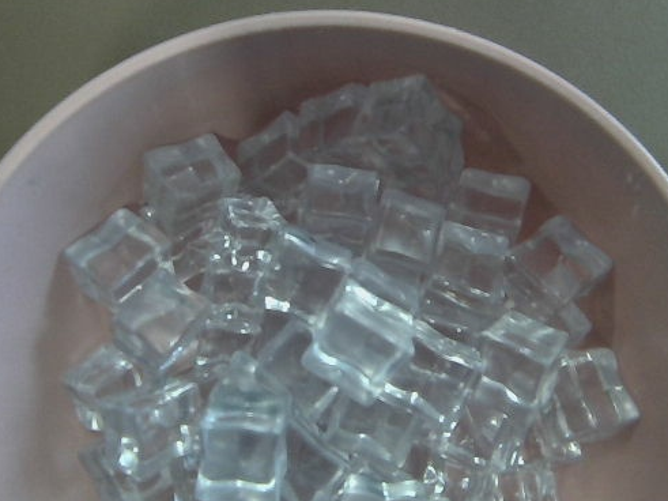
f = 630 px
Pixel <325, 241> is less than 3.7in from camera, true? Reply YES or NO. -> NO
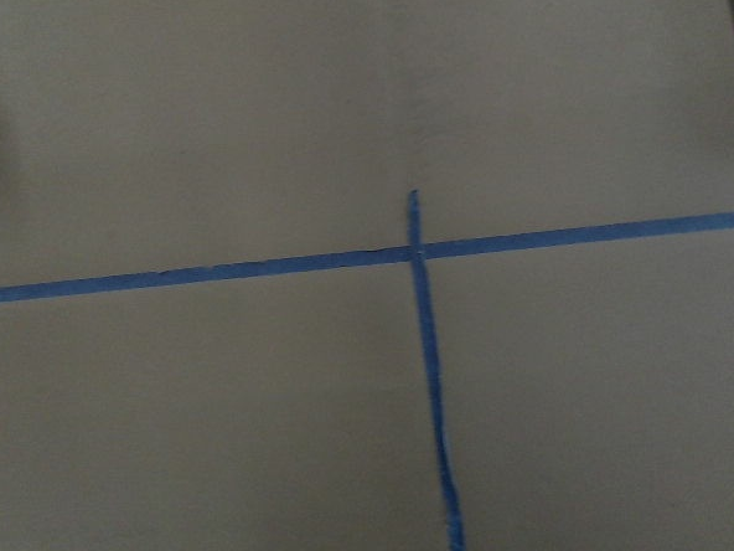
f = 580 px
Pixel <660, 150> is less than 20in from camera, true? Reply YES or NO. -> YES
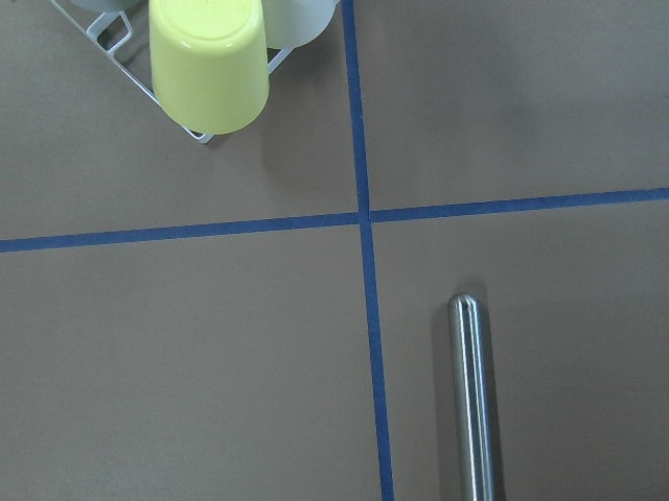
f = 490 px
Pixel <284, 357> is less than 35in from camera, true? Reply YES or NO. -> YES
